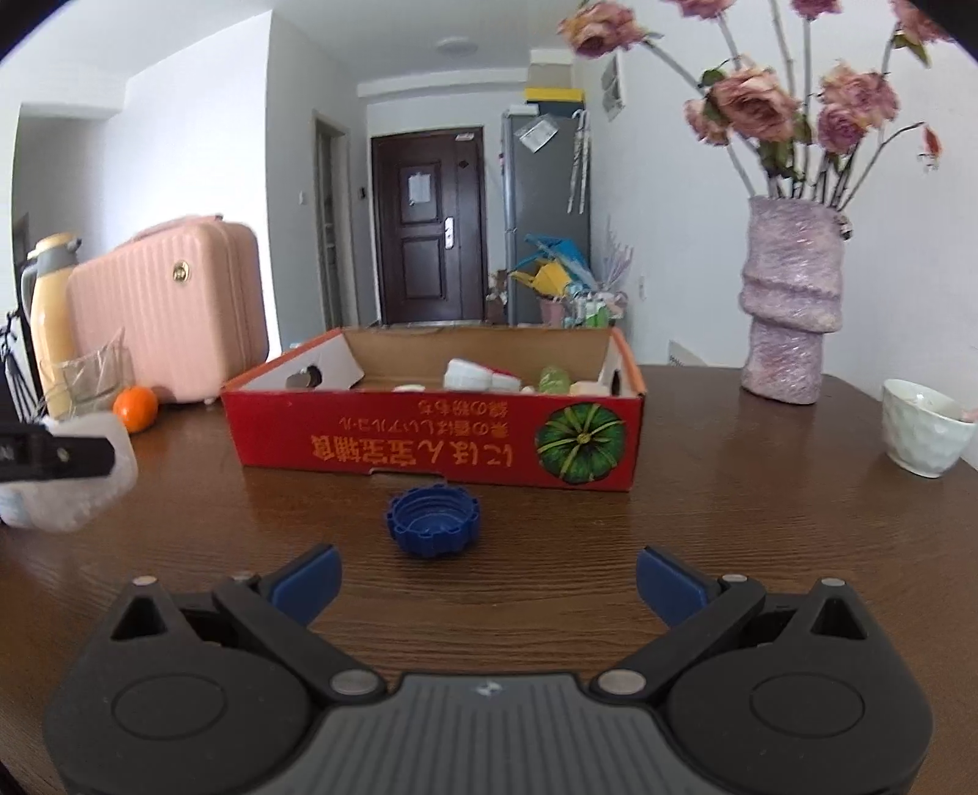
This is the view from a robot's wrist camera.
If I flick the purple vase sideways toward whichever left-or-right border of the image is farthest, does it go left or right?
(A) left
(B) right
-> (A) left
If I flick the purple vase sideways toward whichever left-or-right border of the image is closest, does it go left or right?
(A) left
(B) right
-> (B) right
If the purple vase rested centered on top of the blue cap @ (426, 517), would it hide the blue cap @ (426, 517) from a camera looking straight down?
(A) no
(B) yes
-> (B) yes
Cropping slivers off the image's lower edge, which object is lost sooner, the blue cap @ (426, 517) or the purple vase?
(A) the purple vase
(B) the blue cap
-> (B) the blue cap
